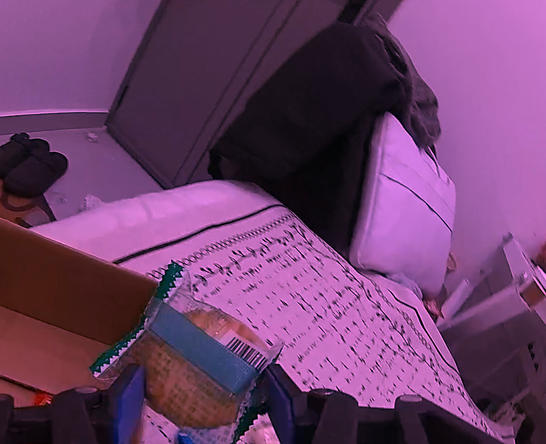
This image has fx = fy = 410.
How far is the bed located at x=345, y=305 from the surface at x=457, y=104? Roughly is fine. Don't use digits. Seventy-one centimetres.
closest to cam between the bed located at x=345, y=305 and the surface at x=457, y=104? The bed located at x=345, y=305.
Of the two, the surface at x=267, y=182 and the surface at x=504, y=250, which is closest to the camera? The surface at x=267, y=182.
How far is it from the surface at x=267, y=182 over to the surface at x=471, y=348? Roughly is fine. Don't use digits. Seventy-six centimetres.
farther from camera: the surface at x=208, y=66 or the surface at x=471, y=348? The surface at x=208, y=66.
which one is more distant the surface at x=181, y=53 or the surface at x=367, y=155 The surface at x=181, y=53.
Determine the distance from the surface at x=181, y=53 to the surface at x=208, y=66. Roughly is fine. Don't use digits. Fourteen centimetres.
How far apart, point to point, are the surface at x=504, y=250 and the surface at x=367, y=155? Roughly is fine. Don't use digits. Forty-six centimetres.
